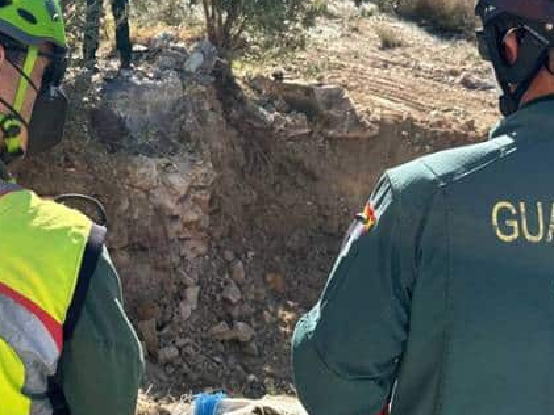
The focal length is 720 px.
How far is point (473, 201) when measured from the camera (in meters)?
1.27

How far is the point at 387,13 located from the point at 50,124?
12778 mm

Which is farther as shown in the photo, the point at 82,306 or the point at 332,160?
the point at 332,160

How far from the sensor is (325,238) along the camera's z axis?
25.4 ft

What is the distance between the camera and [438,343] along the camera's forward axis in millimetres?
1348

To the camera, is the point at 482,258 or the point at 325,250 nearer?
the point at 482,258

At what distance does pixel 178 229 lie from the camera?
6.44 metres

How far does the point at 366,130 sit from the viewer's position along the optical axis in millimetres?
7942

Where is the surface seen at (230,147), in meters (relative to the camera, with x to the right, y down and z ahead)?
(-0.47, -0.61, 7.27)

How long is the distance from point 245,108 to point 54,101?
20.0 feet

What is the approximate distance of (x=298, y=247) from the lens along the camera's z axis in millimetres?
7549

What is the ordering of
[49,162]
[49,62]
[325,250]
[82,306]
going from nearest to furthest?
[82,306]
[49,62]
[49,162]
[325,250]

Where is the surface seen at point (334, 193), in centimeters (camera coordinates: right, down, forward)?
(61, -15, 783)

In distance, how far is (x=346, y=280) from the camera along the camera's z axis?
1.37 m

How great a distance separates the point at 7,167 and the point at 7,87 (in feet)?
0.54

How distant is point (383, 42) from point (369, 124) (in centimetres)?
432

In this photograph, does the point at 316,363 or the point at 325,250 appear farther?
the point at 325,250

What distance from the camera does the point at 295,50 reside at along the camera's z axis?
8.70 metres

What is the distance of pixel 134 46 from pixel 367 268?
6.82m

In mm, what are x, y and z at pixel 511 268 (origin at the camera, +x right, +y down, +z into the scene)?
(394, 102, 1281)

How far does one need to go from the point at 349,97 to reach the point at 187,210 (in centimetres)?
261

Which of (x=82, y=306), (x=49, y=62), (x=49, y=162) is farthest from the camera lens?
(x=49, y=162)

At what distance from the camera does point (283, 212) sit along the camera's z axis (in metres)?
7.58
